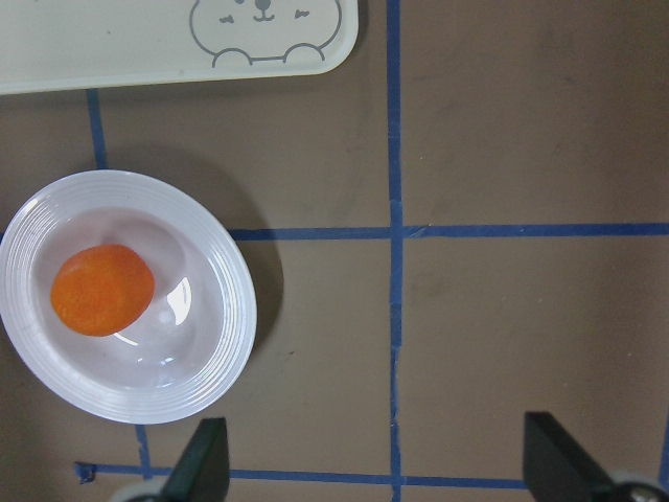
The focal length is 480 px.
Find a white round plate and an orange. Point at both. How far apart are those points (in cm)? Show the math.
White round plate: at (157, 371), depth: about 43.3 cm
Orange: at (102, 287), depth: about 36.2 cm
Difference across the image: about 8.3 cm
Depth difference = 43.3 - 36.2 = 7.1 cm
Straight-line distance = sqrt(difference across the image^2 + depth difference^2) = sqrt(8.3^2 + 7.1^2) = 10.9 cm
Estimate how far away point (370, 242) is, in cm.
40.2
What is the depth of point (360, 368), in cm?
43.0
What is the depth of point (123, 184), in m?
0.38
